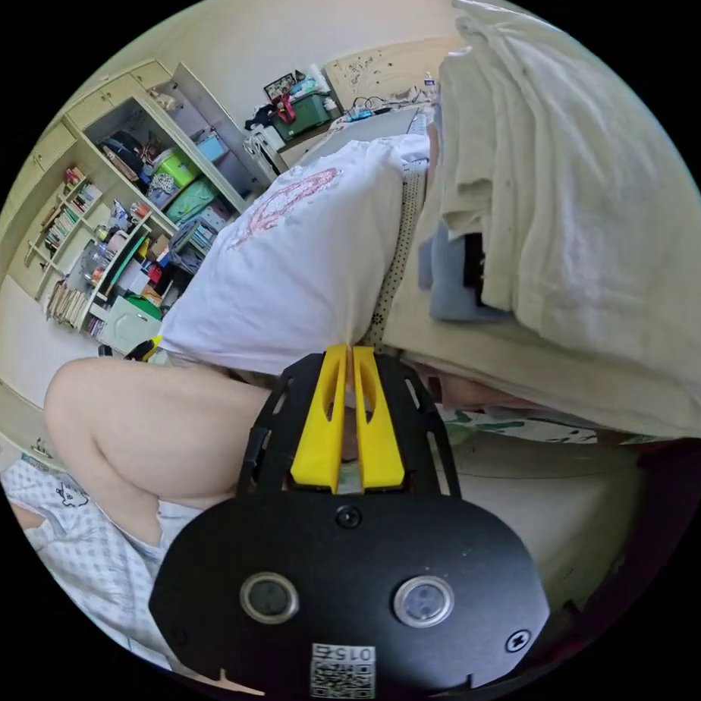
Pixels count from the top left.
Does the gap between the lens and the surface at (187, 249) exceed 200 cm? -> yes
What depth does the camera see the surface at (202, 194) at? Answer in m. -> 2.618
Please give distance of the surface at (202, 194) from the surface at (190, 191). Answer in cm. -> 22.5
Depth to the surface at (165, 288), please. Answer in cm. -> 289.7
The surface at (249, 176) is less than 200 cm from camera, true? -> no
